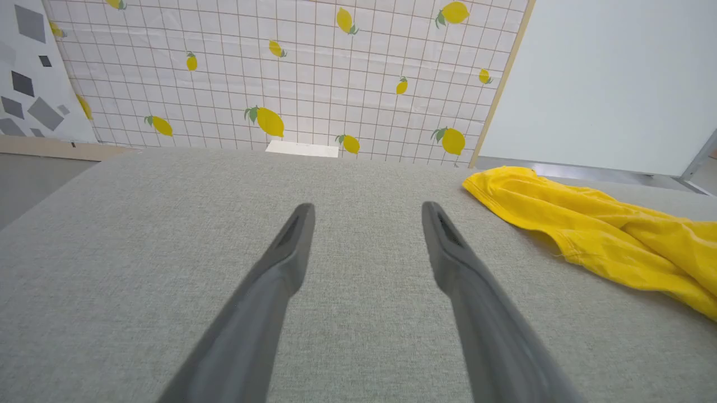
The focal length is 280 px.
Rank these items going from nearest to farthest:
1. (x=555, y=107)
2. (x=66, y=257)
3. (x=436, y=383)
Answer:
(x=436, y=383) → (x=66, y=257) → (x=555, y=107)

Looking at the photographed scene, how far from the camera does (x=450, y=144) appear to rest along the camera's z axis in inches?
34.96

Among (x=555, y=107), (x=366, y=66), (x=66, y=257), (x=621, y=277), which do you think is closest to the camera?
(x=66, y=257)

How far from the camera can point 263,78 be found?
2.483ft

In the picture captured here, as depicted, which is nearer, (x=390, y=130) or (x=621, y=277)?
(x=621, y=277)

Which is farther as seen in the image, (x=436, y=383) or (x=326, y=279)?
(x=326, y=279)

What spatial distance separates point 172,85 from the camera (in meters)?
0.758

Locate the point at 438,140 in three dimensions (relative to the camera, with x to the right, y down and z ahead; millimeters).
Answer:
(256, -163, 878)

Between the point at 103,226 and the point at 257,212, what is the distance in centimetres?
13.0

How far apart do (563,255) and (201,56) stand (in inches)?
34.68

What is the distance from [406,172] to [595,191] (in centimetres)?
21.7

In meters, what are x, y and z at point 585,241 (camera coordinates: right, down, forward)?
(0.201, 0.046, 0.236)

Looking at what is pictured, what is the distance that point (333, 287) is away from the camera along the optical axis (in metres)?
0.195

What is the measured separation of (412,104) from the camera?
0.811 m

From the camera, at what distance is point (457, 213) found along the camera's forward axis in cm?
28.9

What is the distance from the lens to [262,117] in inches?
32.27

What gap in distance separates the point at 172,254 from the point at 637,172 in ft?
5.641

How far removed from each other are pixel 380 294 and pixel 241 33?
0.762 metres

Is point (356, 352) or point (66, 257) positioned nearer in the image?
point (356, 352)

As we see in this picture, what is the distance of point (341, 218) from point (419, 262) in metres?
0.083

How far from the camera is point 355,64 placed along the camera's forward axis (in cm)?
74.5

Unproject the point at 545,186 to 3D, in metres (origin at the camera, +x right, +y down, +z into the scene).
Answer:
(0.205, -0.005, 0.295)

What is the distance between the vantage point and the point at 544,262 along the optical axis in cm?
23.9
